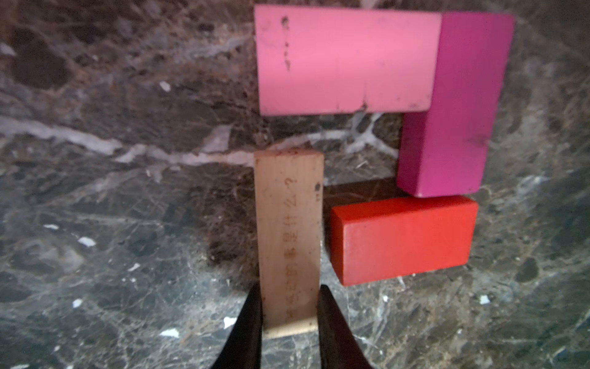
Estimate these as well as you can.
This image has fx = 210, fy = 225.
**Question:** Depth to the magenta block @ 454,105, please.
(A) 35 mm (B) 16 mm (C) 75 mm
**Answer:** C

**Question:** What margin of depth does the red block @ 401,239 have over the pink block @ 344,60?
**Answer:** 21 mm

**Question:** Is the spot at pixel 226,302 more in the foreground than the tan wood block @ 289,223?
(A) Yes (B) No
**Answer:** B

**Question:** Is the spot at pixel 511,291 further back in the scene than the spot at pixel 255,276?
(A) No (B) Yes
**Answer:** B

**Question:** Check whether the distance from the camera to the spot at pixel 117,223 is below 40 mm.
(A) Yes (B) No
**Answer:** B

